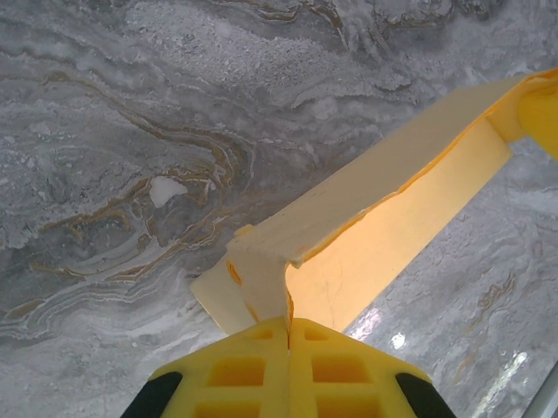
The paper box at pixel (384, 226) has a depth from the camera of 13.3 cm.
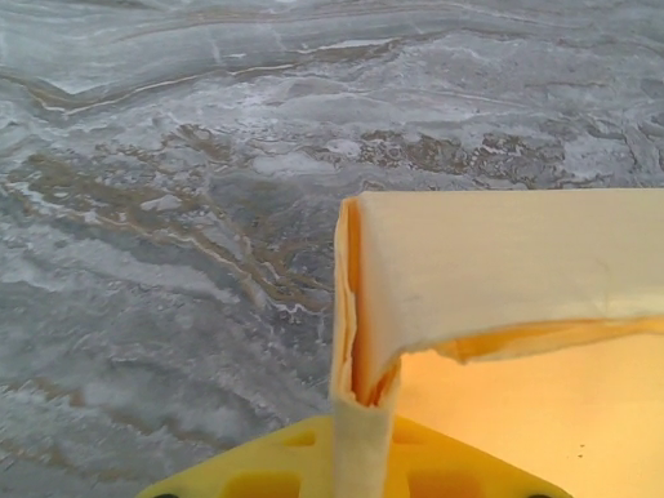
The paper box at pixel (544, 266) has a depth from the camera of 5.7 cm.
